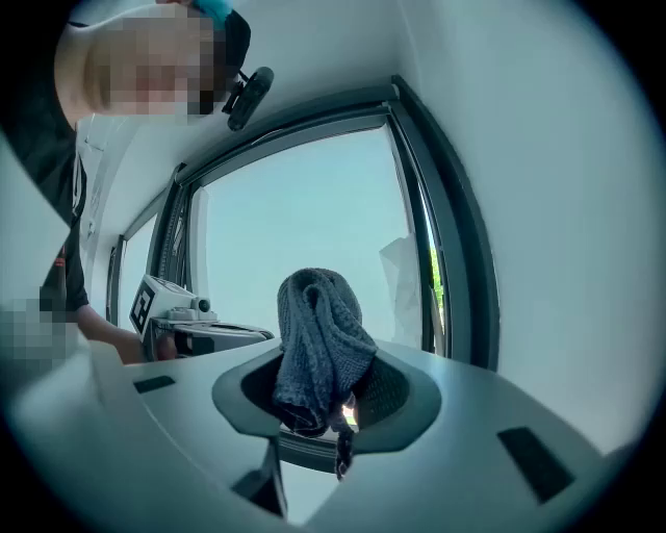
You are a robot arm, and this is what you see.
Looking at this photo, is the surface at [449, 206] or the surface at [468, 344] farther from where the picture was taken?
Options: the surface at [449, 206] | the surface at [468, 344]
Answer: the surface at [449, 206]
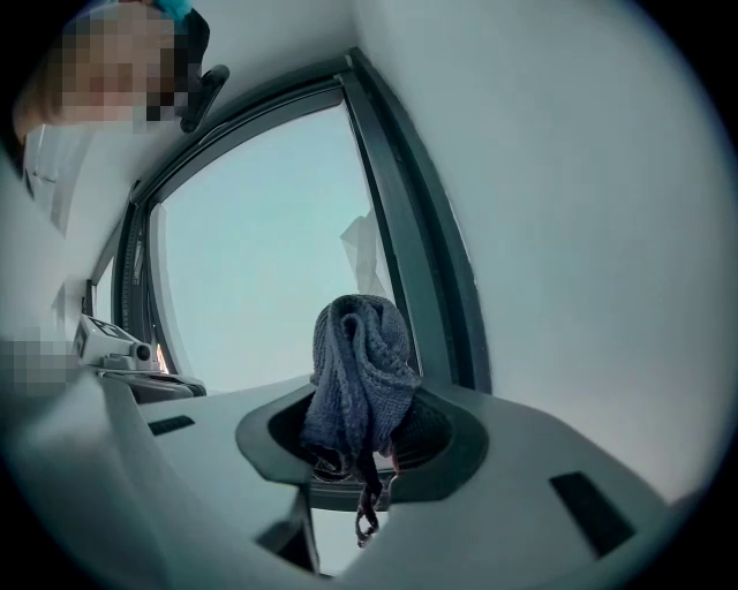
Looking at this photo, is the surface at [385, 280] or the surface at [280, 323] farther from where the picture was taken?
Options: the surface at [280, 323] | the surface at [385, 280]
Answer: the surface at [280, 323]
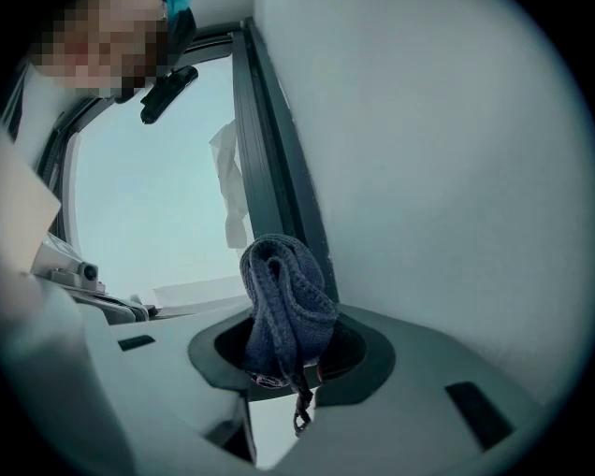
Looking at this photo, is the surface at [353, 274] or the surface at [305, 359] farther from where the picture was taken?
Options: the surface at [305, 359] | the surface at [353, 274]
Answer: the surface at [353, 274]
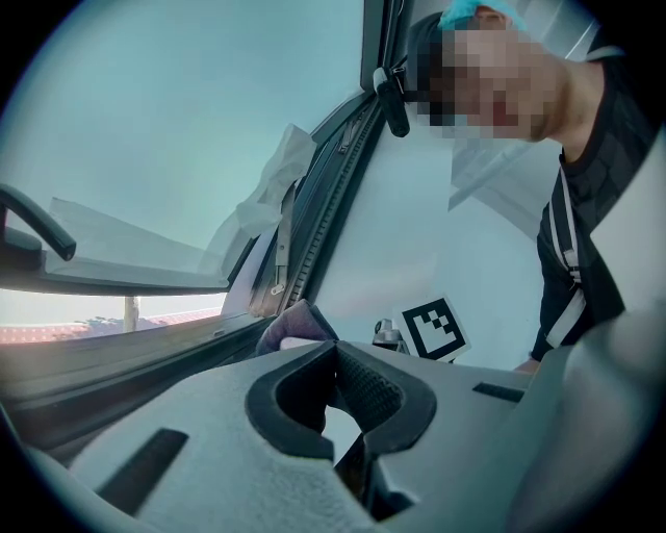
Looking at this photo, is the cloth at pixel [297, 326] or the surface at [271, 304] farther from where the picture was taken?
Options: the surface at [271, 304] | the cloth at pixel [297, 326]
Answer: the surface at [271, 304]
